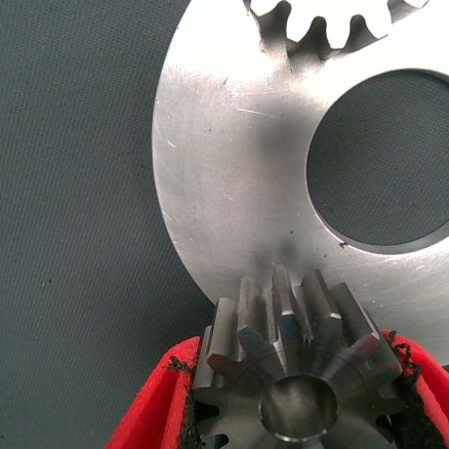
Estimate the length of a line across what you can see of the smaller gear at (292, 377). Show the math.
Physical span ≈ 4.1 cm
Edges: (199, 359), (399, 398)
Span in pixels = √((399 - 199)² + (398 - 359)²) = 204 px
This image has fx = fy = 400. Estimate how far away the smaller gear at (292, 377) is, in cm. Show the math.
Depth = focal length · physical span / span in pixels = 400 · 4.1 / 204 = 8.0 cm
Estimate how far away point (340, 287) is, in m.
0.097
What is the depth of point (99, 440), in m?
0.159
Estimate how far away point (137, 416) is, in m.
0.069
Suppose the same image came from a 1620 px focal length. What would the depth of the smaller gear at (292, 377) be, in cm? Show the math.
Depth = focal length · physical span / span in pixels = 1620 · 4.1 / 204 = 32.6 cm
